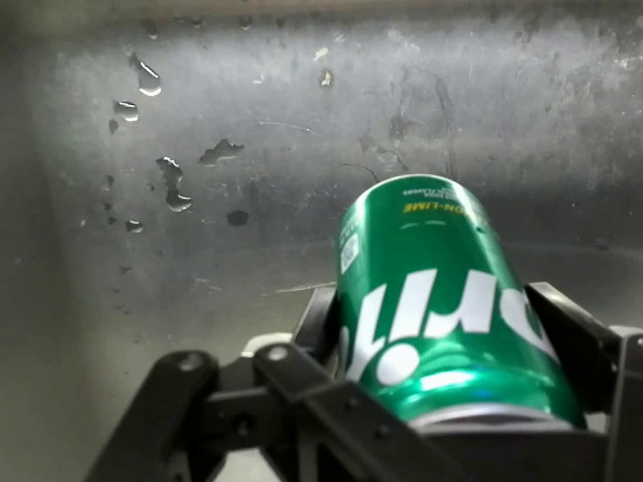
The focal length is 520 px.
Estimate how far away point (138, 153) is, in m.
0.306
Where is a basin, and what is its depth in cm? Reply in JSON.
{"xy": [598, 108], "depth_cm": 27.3}
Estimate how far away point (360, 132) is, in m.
0.291
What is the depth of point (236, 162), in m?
0.303
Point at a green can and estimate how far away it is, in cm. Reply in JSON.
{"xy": [444, 351], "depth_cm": 12.0}
